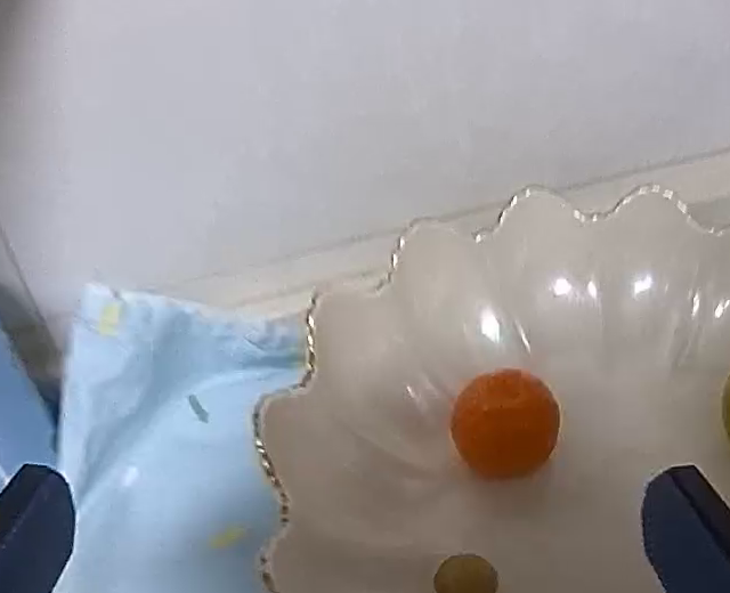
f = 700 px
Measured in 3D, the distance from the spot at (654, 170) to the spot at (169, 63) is 26.3 centimetres.
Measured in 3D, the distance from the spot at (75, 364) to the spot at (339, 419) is 12.0 centimetres.
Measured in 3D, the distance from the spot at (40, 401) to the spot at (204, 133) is 13.6 centimetres.
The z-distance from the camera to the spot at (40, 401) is 28.0 centimetres.
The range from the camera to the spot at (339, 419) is 26.9 centimetres.
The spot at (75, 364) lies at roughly 28.9 centimetres from the camera.
